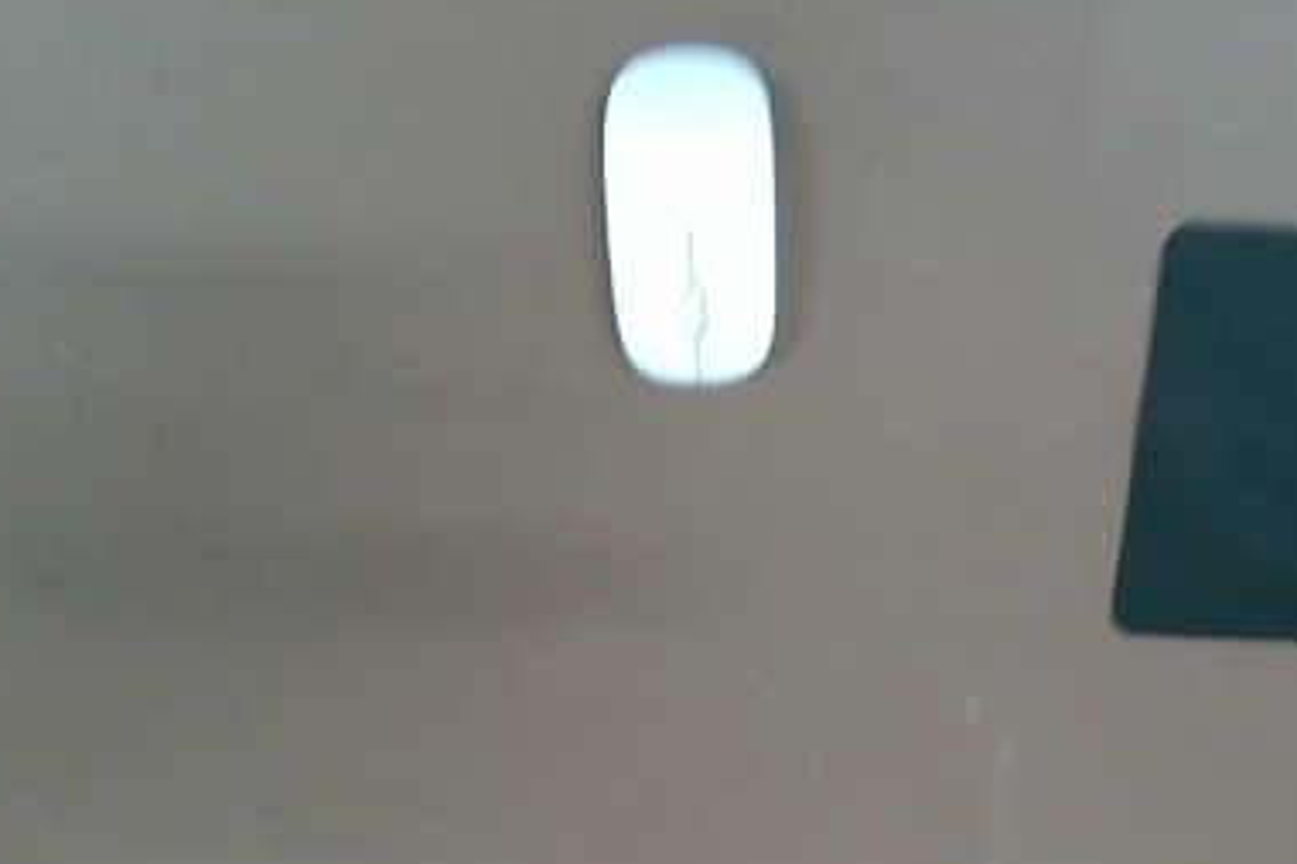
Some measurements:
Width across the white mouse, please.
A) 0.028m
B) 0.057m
B

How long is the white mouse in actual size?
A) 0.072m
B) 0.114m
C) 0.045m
B

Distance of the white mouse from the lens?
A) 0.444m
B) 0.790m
A

